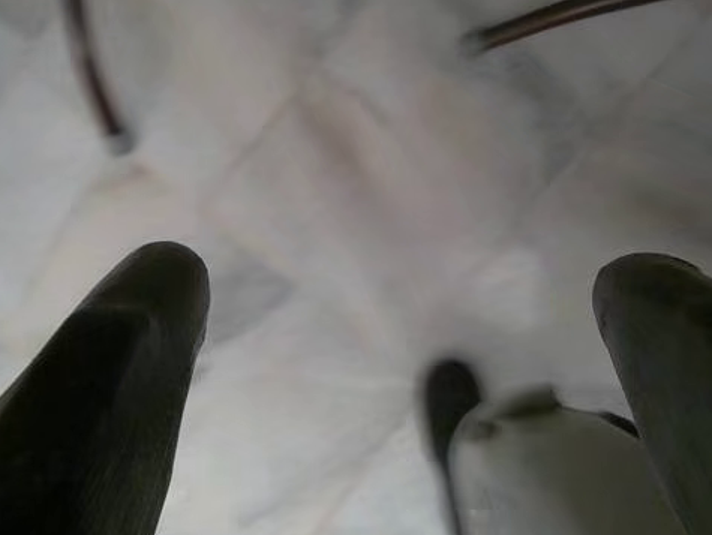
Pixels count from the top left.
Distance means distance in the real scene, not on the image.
Between point (228, 369) and point (269, 240), the distance is 14.2 cm.
Relative to the camera, point (120, 111) sits at a depth of 66.0 cm.
The camera is separated from point (80, 255) by 66.2 cm.
